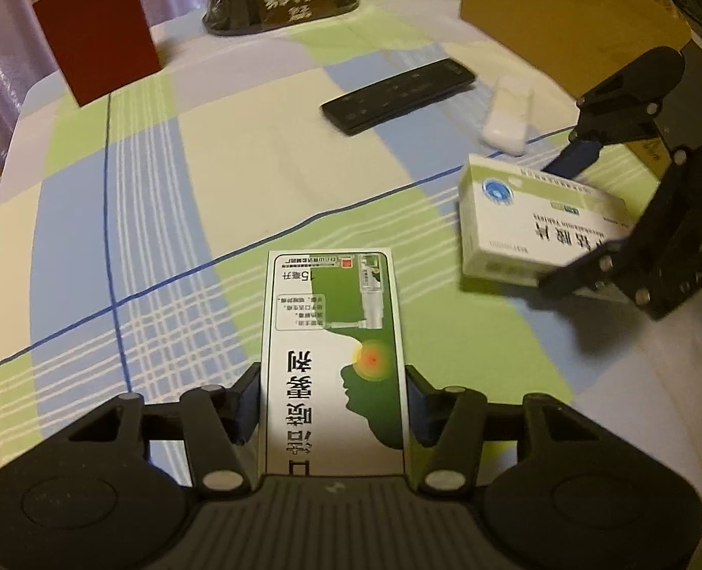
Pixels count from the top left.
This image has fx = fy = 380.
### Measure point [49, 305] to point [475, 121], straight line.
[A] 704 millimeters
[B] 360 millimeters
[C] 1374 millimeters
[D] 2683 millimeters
[B] 360 millimeters

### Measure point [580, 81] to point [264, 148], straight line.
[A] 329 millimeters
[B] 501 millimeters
[A] 329 millimeters

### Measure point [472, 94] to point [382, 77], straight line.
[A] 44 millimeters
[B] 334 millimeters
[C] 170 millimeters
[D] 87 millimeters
[D] 87 millimeters

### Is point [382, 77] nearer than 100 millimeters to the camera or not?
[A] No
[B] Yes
[A] No

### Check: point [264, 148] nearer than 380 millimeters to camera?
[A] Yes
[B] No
[A] Yes

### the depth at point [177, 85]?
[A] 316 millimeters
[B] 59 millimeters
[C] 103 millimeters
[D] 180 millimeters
[A] 316 millimeters

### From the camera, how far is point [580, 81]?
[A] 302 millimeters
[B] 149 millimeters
[A] 302 millimeters

